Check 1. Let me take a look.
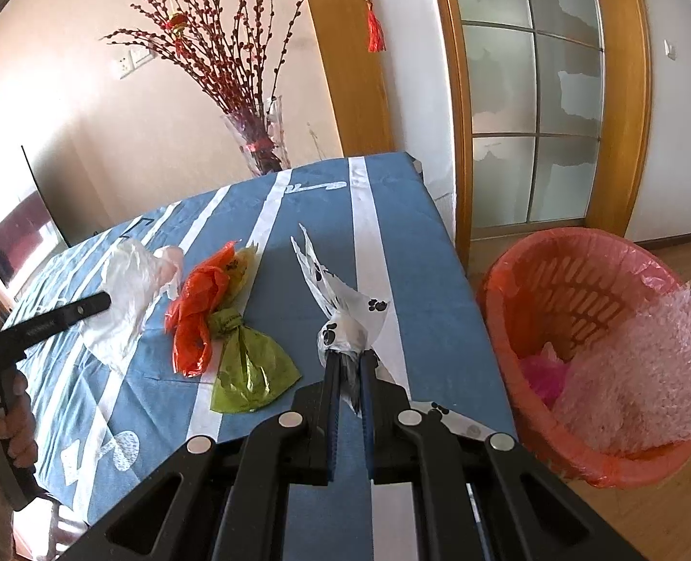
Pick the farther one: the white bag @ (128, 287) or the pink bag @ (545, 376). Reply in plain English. the pink bag
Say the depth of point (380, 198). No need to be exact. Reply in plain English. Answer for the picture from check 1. Point (380, 198) sits about 37 centimeters away.
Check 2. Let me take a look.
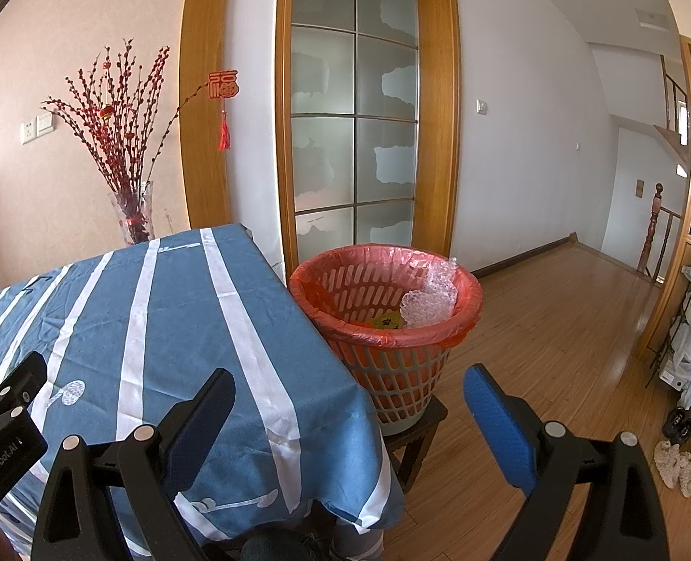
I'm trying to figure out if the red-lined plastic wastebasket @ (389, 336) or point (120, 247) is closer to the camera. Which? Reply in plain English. It looks like the red-lined plastic wastebasket @ (389, 336) is nearer.
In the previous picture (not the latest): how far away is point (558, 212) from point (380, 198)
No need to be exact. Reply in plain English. Around 150 centimeters.
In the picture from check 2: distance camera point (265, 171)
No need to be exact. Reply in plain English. That's 106 centimeters.
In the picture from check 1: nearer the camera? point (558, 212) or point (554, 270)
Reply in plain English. point (554, 270)
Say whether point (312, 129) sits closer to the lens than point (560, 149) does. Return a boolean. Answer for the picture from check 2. true
